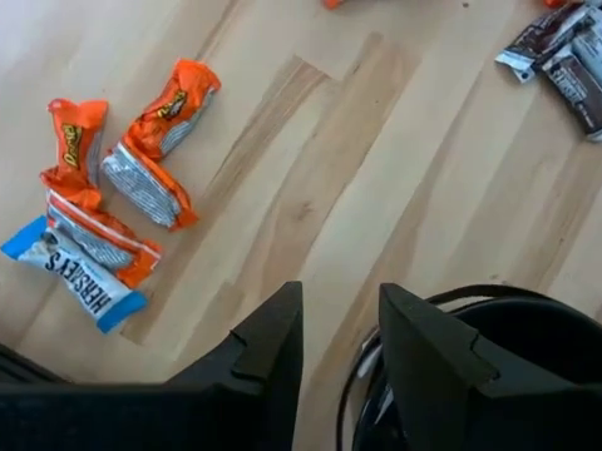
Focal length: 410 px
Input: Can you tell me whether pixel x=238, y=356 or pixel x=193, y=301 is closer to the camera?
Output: pixel x=238, y=356
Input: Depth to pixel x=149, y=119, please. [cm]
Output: 27.4
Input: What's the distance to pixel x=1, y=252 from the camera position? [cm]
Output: 28.1
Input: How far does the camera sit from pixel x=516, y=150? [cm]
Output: 30.2
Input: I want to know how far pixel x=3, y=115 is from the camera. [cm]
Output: 28.7
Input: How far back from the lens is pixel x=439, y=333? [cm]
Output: 7.5
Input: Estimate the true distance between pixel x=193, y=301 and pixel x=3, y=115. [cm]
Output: 18.8
